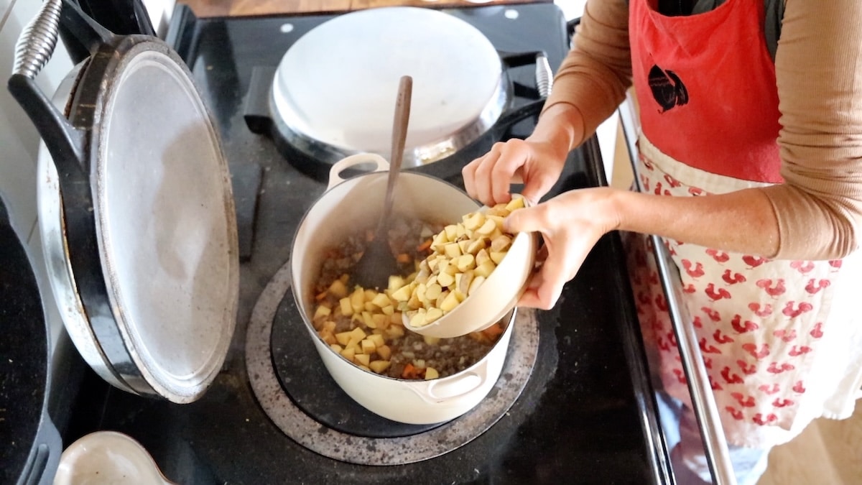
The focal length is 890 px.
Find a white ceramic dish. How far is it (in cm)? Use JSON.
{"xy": [488, 293], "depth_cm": 84.5}
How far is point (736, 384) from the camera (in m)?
1.200
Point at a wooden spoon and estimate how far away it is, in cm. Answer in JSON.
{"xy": [380, 247], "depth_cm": 111.2}
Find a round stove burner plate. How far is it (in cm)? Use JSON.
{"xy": [378, 445], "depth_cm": 100.7}
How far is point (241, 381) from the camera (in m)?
1.065
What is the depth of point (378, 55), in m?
1.306
